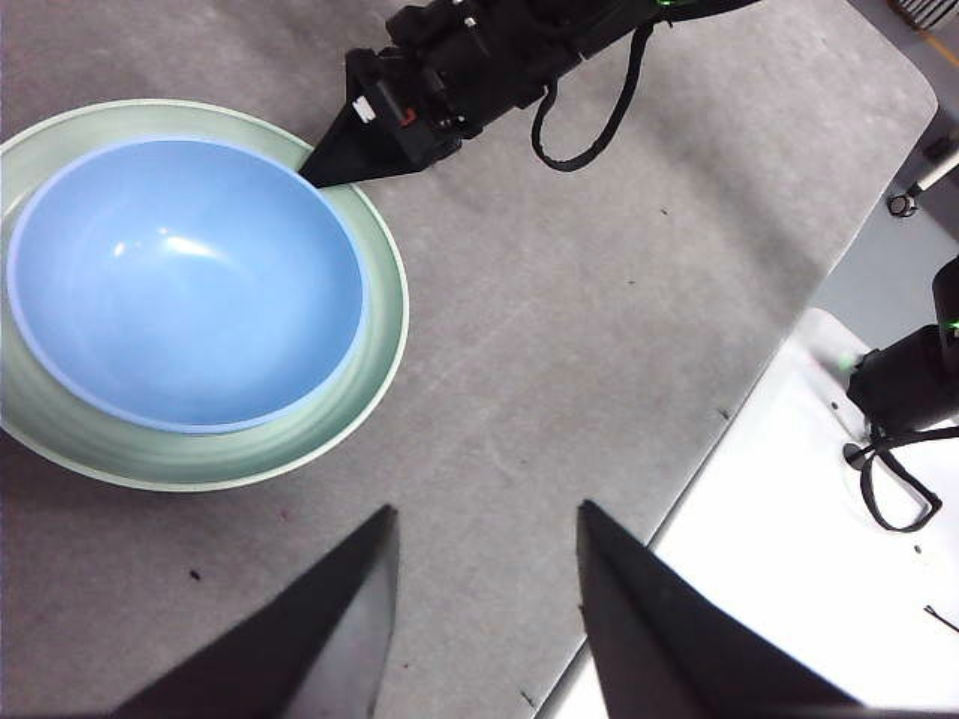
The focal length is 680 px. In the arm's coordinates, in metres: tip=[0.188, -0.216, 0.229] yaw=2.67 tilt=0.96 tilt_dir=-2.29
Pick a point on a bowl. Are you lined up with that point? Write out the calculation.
Bowl: at (180, 277)
Where the gripper would land if it went straight down: (334, 677)
Gap right in the picture ≈ -0.098 m
Gap up in the picture ≈ 0.172 m
Picture right, in the arm's axes = (cos(yaw), sin(yaw)) = (cos(2.67), sin(2.67)) = (-0.891, 0.454)
Picture up, in the arm's axes = (-sin(yaw), cos(yaw)) = (-0.454, -0.891)
Move = gap right · picture right + gap up · picture up = -0.098 · (-0.891, 0.454) + 0.172 · (-0.454, -0.891) = (0.009, -0.198) m
Goal = tip + move = (0.188, -0.216) + (0.009, -0.198) = (0.197, -0.414) m
Length of the move = √(0.009² + (-0.198)²) = 0.198 m
Lined up (within 0.02 m)? 0.198 ≥ 0.02, so no
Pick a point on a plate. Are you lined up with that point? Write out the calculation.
Plate: at (393, 300)
Where the gripper would land if it went straight down: (334, 677)
Gap right in the picture ≈ 0.004 m
Gap up in the picture ≈ 0.173 m
Picture right, in the arm's axes = (cos(yaw), sin(yaw)) = (cos(2.67), sin(2.67)) = (-0.891, 0.454)
Picture up, in the arm's axes = (-sin(yaw), cos(yaw)) = (-0.454, -0.891)
Move = gap right · picture right + gap up · picture up = 0.004 · (-0.891, 0.454) + 0.173 · (-0.454, -0.891) = (-0.082, -0.152) m
Goal = tip + move = (0.188, -0.216) + (-0.082, -0.152) = (0.106, -0.368) m
Length of the move = √((-0.082)² + (-0.152)²) = 0.173 m
Lined up (within 0.02 m)? 0.173 ≥ 0.02, so no
